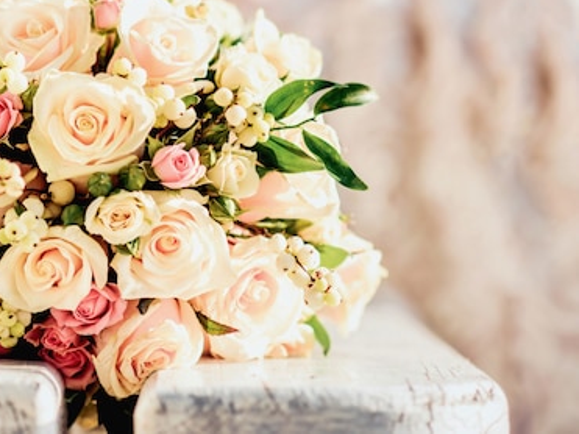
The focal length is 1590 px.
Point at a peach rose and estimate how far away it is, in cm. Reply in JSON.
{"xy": [177, 253], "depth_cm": 72.6}
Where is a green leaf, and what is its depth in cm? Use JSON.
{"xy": [292, 96], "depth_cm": 76.0}
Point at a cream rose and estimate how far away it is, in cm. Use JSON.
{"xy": [88, 124], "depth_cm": 72.5}
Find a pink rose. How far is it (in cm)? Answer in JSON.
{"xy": [147, 345], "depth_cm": 73.7}
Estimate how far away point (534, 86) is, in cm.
99.8
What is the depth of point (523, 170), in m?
0.99
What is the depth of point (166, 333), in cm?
73.7
